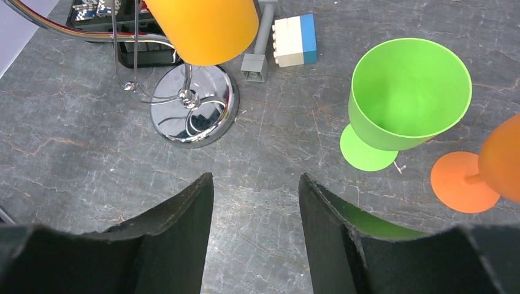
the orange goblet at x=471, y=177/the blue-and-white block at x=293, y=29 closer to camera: The orange goblet.
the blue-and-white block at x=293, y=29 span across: 2 in.
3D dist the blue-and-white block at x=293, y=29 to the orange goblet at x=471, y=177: 12 in.
